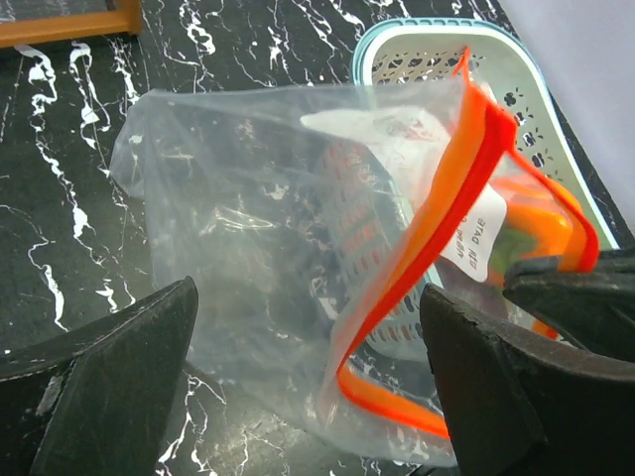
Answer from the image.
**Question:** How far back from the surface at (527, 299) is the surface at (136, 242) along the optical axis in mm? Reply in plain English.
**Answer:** How much farther the surface at (136, 242) is than the surface at (527, 299) from the camera: 199 mm.

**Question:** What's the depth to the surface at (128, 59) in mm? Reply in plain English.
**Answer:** Looking through the camera, the surface at (128, 59) is about 407 mm away.

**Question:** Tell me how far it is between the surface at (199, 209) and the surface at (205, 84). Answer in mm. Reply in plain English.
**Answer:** Between the surface at (199, 209) and the surface at (205, 84), the distance is 151 mm.

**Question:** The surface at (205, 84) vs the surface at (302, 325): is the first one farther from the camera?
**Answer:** yes

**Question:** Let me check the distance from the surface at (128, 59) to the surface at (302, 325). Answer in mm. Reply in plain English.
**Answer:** The surface at (128, 59) and the surface at (302, 325) sit about 332 mm from each other.

